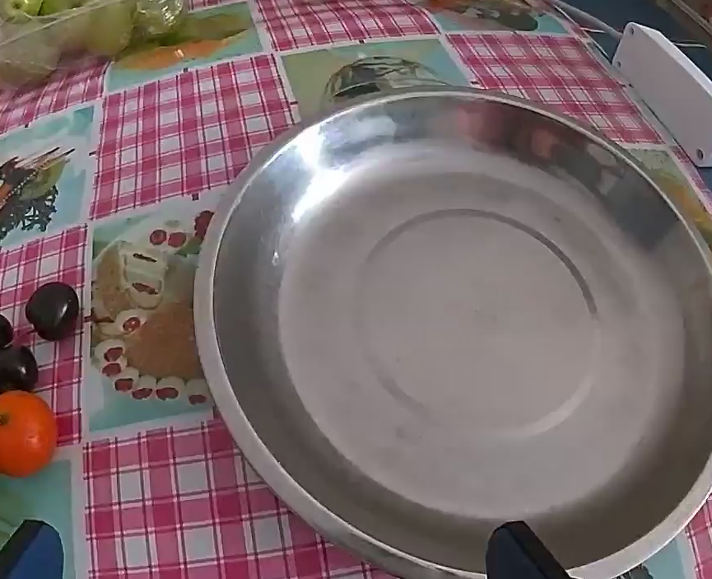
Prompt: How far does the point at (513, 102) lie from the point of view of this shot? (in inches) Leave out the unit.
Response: 10

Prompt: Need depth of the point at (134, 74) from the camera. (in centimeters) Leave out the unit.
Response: 32

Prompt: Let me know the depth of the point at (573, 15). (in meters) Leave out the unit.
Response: 0.37

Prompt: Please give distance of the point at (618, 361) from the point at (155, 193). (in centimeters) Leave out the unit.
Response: 24

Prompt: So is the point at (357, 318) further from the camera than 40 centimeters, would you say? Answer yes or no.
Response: No.

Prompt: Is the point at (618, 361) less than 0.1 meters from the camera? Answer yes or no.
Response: No.

